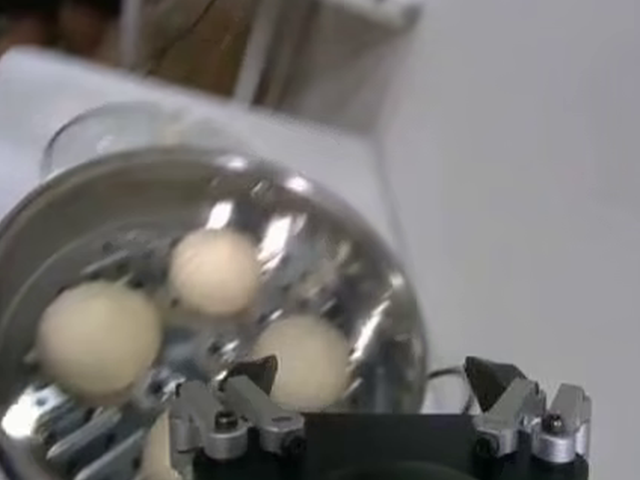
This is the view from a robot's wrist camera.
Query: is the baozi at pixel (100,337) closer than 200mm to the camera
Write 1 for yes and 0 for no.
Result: 0
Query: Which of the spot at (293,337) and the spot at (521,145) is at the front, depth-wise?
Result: The spot at (293,337) is nearer the lens.
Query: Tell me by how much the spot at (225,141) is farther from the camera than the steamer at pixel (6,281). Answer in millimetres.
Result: Looks like 483mm.
